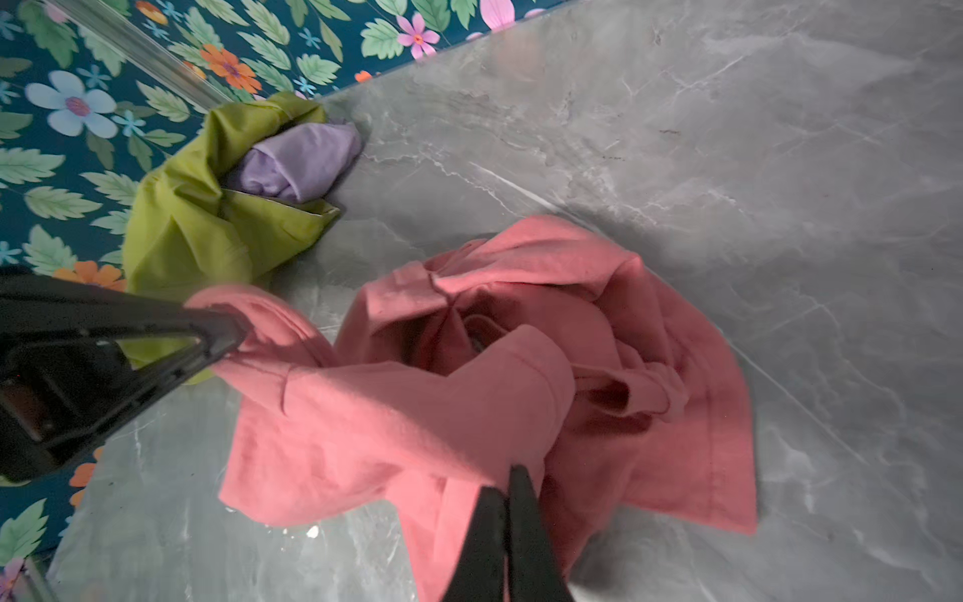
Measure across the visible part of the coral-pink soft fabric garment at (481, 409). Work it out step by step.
Physical size ≈ 26.9 cm
Edges: (228, 465), (731, 355)
Size in pixels = sqrt((731 - 228)^2 + (465 - 355)^2) = 515 px
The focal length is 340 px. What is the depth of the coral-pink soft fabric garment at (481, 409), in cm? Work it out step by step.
Distance = focal length * physical size / size in pixels = 340 * 26.9 / 515 = 17.8 cm
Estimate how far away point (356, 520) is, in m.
0.269
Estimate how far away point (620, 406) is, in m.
0.173
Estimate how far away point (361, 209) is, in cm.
40.6
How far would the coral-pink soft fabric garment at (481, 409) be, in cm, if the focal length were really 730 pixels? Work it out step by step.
Distance = focal length * physical size / size in pixels = 730 * 26.9 / 515 = 38.1 cm
